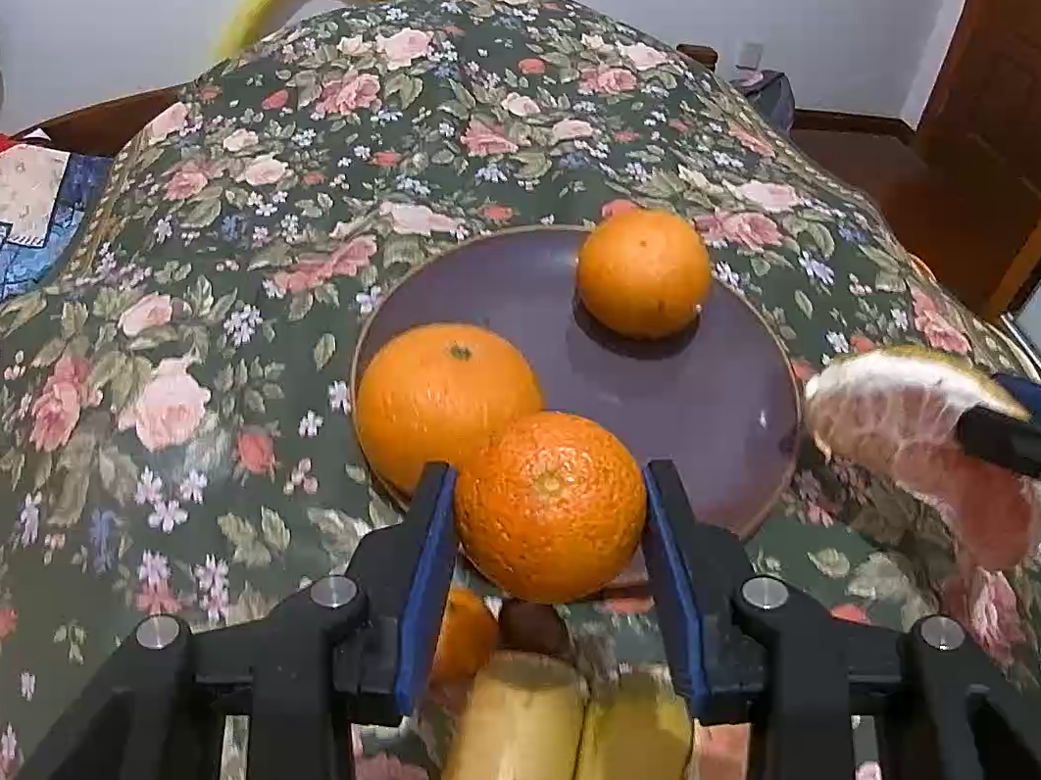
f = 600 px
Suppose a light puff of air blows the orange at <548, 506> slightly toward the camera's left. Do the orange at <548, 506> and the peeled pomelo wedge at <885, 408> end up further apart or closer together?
further apart

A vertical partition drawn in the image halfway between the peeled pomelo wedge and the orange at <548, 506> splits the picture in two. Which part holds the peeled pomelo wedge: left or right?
right

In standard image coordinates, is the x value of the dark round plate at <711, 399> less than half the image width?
no

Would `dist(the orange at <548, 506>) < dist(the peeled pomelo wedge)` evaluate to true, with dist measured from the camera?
yes

